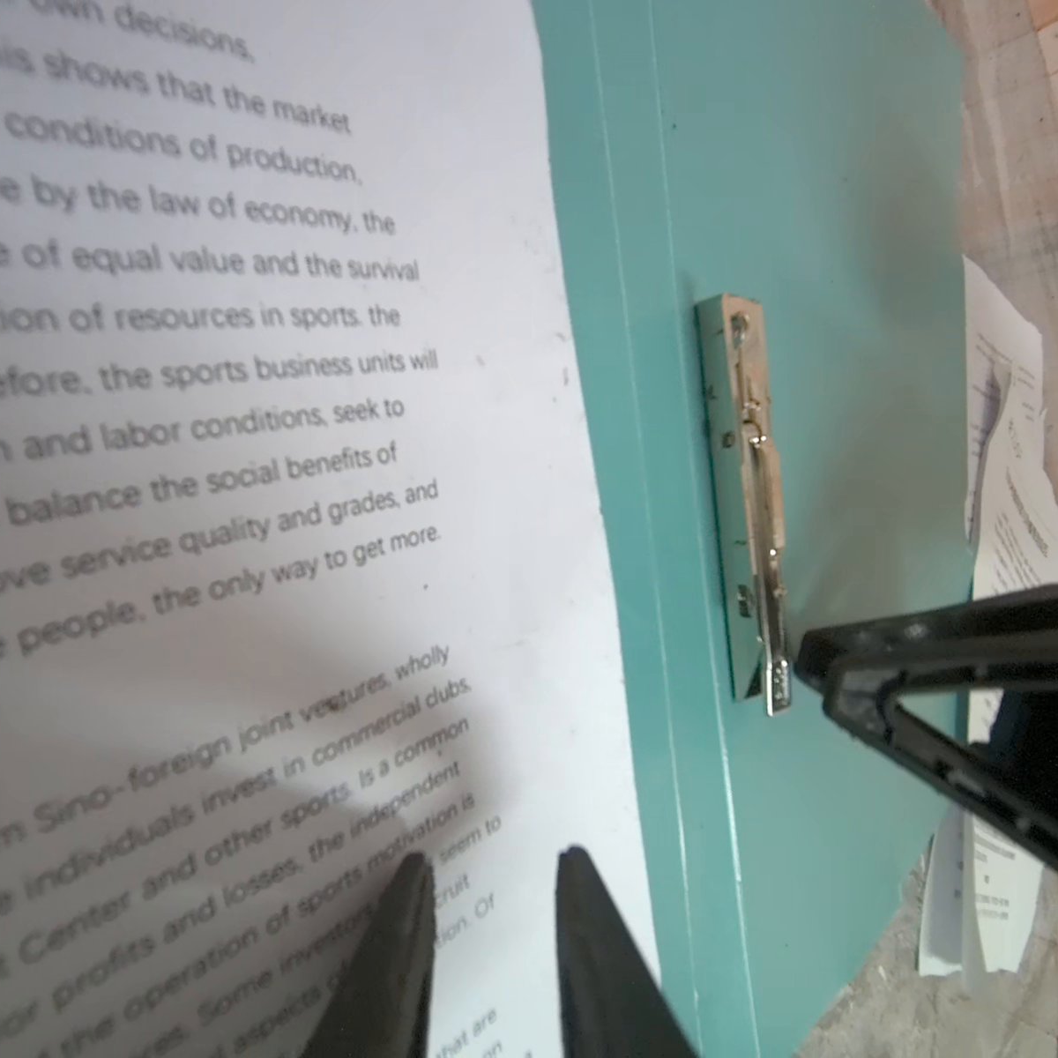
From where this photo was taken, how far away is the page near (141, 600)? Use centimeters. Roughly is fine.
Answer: 7 centimeters
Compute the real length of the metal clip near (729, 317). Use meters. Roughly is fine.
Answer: 0.10 meters
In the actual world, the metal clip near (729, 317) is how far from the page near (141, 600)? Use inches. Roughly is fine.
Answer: 5 inches
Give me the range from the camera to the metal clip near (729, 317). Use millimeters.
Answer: 139 millimeters
